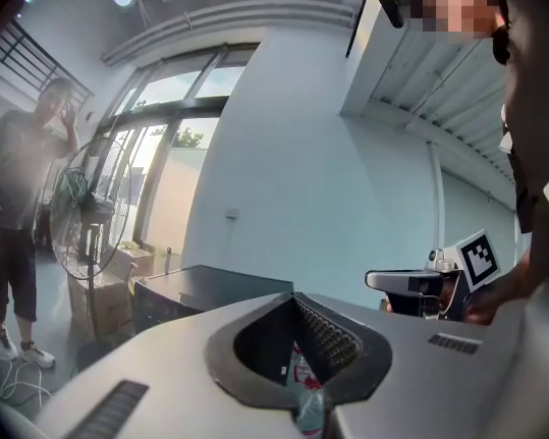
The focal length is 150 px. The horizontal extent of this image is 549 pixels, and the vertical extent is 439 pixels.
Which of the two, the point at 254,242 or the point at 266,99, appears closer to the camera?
the point at 254,242

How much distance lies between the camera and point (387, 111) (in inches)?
46.77

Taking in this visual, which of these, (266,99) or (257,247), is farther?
(266,99)

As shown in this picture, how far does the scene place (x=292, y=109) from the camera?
1.326m

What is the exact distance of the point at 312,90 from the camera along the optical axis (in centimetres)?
135.0

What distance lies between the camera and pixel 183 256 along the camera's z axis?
1.213m

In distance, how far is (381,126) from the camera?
1.253 meters

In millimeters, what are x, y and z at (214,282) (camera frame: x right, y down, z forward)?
(-292, 303, 695)

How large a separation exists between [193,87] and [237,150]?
190.0cm

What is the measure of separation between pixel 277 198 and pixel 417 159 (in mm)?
1581

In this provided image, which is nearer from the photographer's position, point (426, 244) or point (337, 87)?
point (426, 244)

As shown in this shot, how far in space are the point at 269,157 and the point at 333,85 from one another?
1253 mm

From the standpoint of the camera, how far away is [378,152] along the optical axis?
1219 mm

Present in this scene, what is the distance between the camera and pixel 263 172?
49.57 inches

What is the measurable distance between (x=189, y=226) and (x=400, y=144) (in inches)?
87.89

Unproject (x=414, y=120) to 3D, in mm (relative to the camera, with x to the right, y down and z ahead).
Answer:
(1539, -1122, 1128)

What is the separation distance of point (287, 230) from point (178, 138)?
202.1cm

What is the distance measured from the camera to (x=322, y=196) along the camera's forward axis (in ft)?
3.942

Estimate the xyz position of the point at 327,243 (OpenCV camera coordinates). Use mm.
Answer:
(415, 195, 1154)

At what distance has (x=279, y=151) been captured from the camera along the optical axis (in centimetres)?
127.4

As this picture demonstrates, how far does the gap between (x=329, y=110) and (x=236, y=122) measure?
944 mm
